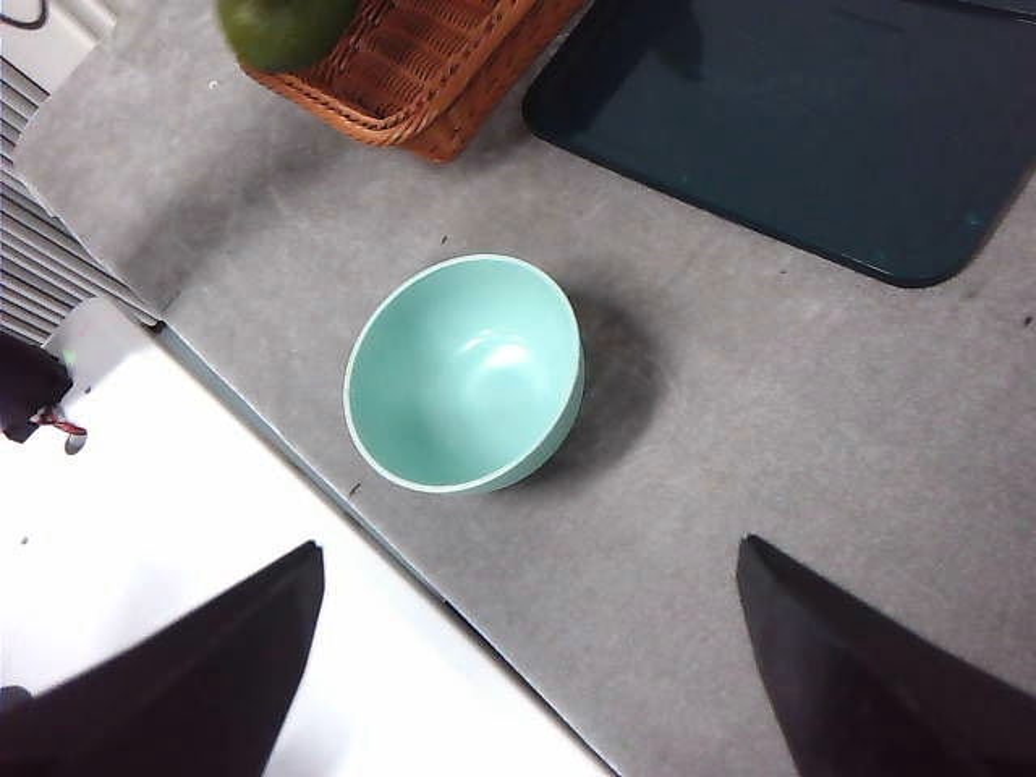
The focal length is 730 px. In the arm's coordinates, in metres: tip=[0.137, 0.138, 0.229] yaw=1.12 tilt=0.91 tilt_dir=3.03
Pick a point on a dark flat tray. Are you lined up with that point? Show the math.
Dark flat tray: pixel (811, 122)
Spot straight below the gripper: (730, 677)
Gap right in the picture ≈ 0.073 m
Gap up in the picture ≈ 0.263 m
Picture right, in the arm's axes = (cos(yaw), sin(yaw)) = (cos(1.12), sin(1.12)) = (0.436, 0.900)
Picture up, in the arm's axes = (-sin(yaw), cos(yaw)) = (-0.900, 0.436)
Move = gap right × picture right + gap up × picture up = 0.073 × (0.436, 0.900) + 0.263 × (-0.900, 0.436) = (-0.205, 0.180) m
Goal = tip + move = (0.137, 0.138) + (-0.205, 0.180) = (-0.068, 0.318) m
Distance to move = √((-0.205)² + 0.180²) = 0.273 m
Lined up (within 0.02 m)? 0.273 ≥ 0.02, so no
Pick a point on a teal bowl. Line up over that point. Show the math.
Teal bowl: pixel (465, 374)
Spot straight below the gripper: (730, 677)
Gap right in the picture ≈ -0.119 m
Gap up in the picture ≈ 0.152 m
Picture right, in the arm's axes = (cos(yaw), sin(yaw)) = (cos(1.12), sin(1.12)) = (0.436, 0.900)
Picture up, in the arm's axes = (-sin(yaw), cos(yaw)) = (-0.900, 0.436)
Move = gap right × picture right + gap up × picture up = -0.119 × (0.436, 0.900) + 0.152 × (-0.900, 0.436) = (-0.189, -0.041) m
Goal = tip + move = (0.137, 0.138) + (-0.189, -0.041) = (-0.052, 0.097) m
Distance to move = √((-0.189)² + (-0.041)²) = 0.193 m
Lined up before moving (within 0.02 m)? 0.193 ≥ 0.02, so no
